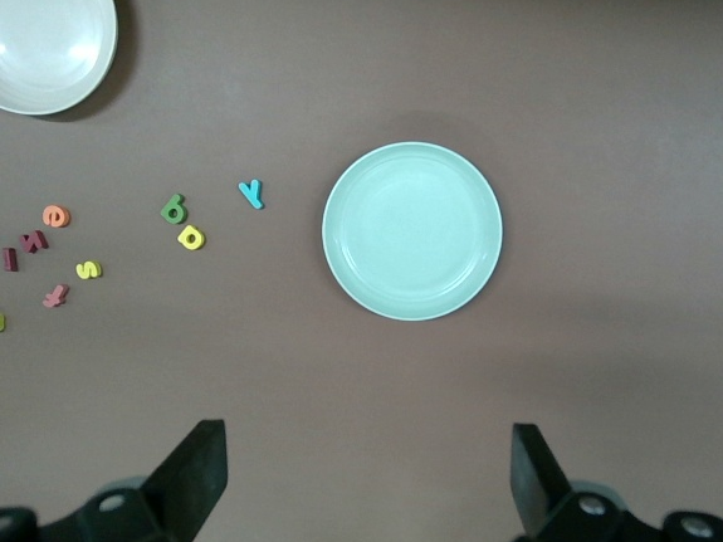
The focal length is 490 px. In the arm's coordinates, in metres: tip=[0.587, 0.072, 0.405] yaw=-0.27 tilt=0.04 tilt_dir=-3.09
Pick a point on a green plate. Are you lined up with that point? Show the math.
Green plate: at (413, 229)
Spot straight below the gripper: (407, 263)
Gap right in the image ≈ 0.008 m
Gap up in the image ≈ 0.039 m
Image right, in the arm's axes = (cos(yaw), sin(yaw)) = (cos(-0.27), sin(-0.27)) = (0.964, -0.267)
Image up, in the arm's axes = (-sin(yaw), cos(yaw)) = (0.267, 0.964)
Move = gap right · image right + gap up · image up = 0.008 · (0.964, -0.267) + 0.039 · (0.267, 0.964) = (0.018, 0.035) m
Goal = tip + move = (0.587, 0.072) + (0.018, 0.035) = (0.605, 0.107) m
Length of the move = √(0.018² + 0.035²) = 0.039 m
Lined up (within 0.02 m)? 0.039 ≥ 0.02, so no
